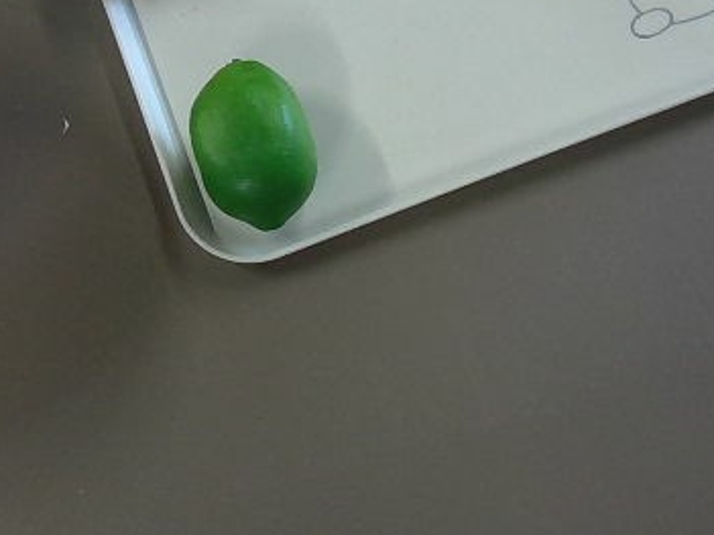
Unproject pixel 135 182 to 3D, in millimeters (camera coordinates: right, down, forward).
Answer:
(-100, -39, 423)

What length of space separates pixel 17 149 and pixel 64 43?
0.180 feet

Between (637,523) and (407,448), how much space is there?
0.318 ft

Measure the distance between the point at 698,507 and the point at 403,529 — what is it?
119 millimetres

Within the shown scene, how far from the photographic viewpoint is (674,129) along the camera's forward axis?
41.9 centimetres

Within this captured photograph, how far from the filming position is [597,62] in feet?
1.392

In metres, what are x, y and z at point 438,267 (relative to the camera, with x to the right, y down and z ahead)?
(0.035, 0.000, 0.412)

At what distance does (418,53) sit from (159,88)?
11.9 centimetres

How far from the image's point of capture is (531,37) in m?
0.427

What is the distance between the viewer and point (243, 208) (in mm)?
387

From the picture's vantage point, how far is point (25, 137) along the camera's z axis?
0.429 m

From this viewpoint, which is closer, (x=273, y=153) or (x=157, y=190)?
(x=273, y=153)

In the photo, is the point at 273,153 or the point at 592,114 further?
the point at 592,114

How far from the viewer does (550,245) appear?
412 millimetres

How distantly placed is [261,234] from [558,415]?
0.147 m

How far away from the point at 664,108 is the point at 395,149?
0.385ft

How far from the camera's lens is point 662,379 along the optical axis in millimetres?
401

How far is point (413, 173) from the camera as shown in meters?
0.417

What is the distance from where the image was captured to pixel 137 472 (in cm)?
40.1

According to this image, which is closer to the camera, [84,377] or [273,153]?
[273,153]

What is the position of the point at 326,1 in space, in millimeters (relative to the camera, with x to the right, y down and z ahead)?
(-14, -123, 434)
